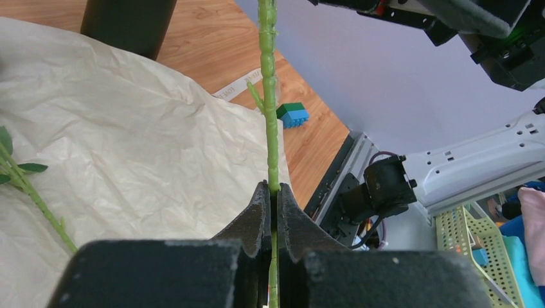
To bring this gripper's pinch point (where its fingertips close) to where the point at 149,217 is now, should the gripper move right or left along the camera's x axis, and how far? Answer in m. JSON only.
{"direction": "left", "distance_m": 0.145}

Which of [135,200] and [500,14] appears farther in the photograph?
[135,200]

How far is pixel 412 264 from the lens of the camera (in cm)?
3.3

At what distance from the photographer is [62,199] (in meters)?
0.272

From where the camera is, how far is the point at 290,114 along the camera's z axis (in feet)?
1.804

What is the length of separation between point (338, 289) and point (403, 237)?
699 mm

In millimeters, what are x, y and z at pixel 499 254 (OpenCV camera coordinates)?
(629, 277, 778)

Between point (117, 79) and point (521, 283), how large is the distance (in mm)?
1021

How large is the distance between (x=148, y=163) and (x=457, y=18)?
33.7cm

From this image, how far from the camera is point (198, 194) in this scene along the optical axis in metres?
0.368

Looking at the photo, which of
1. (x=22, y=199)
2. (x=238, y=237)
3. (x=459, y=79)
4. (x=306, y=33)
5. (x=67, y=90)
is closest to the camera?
(x=238, y=237)

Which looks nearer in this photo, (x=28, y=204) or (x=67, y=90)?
(x=28, y=204)

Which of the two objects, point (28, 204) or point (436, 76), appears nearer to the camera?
point (28, 204)

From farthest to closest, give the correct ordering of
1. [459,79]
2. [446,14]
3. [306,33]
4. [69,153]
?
[306,33]
[459,79]
[69,153]
[446,14]

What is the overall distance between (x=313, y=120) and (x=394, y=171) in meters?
0.253

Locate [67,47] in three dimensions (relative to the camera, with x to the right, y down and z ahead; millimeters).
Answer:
(-263, -137, 344)

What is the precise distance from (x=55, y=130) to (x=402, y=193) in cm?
47.1

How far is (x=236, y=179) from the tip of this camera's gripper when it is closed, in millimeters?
277

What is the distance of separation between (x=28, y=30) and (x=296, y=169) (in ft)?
1.399

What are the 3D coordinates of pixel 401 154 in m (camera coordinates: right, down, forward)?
(0.344, -0.007, 0.771)

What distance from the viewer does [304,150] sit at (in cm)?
57.6

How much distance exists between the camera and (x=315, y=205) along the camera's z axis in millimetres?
512

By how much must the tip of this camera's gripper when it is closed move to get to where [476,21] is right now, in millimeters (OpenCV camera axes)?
(81, -72, -39)

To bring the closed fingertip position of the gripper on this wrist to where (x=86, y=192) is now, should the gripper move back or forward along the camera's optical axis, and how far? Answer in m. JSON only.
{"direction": "forward", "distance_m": 0.139}

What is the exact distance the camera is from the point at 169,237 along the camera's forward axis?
12.62 inches

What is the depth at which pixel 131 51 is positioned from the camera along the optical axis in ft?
1.207

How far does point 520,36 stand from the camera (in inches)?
8.20
